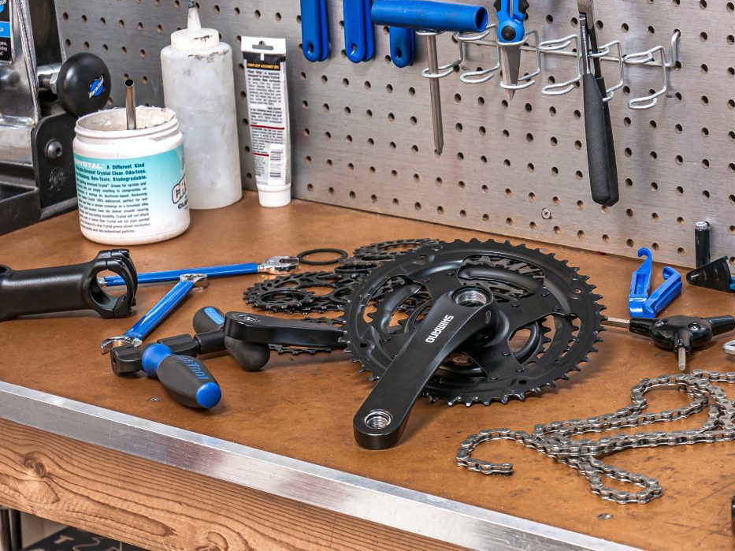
The white squeeze bottle lies at roughly 1.59 meters from the camera.
The depth of the tube of lubricant at pixel (269, 118) exceeds that of pixel (332, 415) by 0.37 meters.
Between pixel (722, 126) and pixel (544, 446), the object deeper in the scene is pixel (722, 126).
Measured from the camera, the bicycle chain is 1.21 meters away.
The z-distance from the camera to pixel (666, 356) is 1.31 meters.
The segment joining the bicycle chain at pixel (637, 418) and the tube of lubricant at pixel (269, 118) has a length of 0.55 meters.
